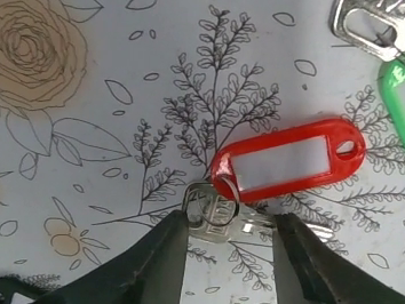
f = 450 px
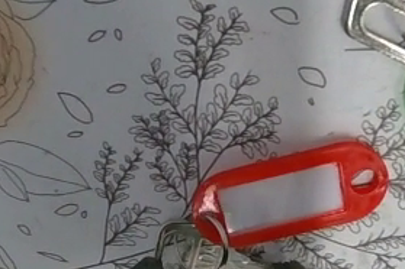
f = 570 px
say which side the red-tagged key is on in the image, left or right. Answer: Right
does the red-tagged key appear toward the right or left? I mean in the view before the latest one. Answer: Right
